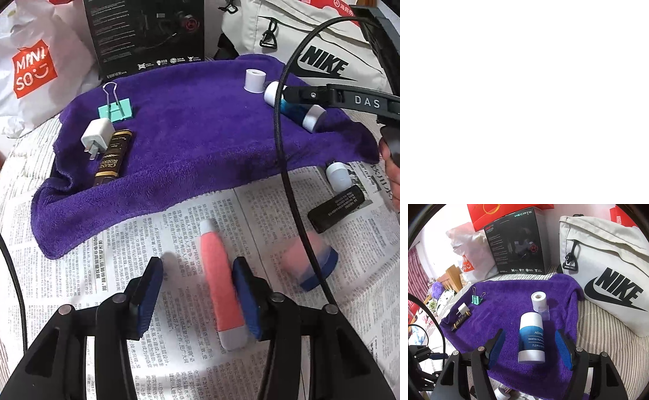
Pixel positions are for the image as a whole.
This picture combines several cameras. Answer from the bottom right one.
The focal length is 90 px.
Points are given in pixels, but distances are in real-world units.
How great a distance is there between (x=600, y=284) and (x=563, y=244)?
0.12 meters

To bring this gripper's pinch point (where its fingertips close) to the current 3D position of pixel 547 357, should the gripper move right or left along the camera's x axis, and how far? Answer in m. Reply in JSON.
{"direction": "right", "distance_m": 0.024}

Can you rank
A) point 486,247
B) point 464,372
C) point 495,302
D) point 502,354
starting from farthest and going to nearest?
1. point 486,247
2. point 495,302
3. point 502,354
4. point 464,372

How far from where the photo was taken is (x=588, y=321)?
15.2 centimetres

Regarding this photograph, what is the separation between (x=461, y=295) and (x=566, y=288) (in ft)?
1.45

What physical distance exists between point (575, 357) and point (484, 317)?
210 millimetres

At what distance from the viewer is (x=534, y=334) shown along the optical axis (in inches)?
4.65

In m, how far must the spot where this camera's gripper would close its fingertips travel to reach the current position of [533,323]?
0.01

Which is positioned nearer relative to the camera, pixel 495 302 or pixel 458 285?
pixel 495 302

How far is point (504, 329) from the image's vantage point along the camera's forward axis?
17.4 centimetres

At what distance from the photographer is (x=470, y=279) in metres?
0.38

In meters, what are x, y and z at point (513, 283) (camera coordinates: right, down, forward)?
(-0.044, -0.060, 0.238)

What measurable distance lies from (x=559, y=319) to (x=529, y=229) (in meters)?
0.26

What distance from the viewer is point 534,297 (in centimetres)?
17.8

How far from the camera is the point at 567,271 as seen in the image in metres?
0.19

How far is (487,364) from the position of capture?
58 mm

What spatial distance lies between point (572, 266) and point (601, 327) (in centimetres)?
13.3

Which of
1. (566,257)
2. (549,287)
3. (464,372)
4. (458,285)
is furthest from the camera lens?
(458,285)

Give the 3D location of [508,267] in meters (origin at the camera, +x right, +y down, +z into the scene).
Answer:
(-0.087, -0.155, 0.338)

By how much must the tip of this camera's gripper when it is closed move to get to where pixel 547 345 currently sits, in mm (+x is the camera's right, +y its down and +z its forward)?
(27, 25, 6)

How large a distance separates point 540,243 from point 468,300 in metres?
0.30

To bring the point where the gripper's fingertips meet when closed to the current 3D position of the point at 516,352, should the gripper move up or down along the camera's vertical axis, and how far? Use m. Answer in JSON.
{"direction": "down", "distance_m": 0.038}

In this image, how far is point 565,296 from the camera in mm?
181

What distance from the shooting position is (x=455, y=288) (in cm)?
75.3

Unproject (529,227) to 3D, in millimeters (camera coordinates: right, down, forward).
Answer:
(-2, -226, 194)

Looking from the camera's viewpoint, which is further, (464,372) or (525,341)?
(525,341)

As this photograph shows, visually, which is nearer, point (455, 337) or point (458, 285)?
point (455, 337)
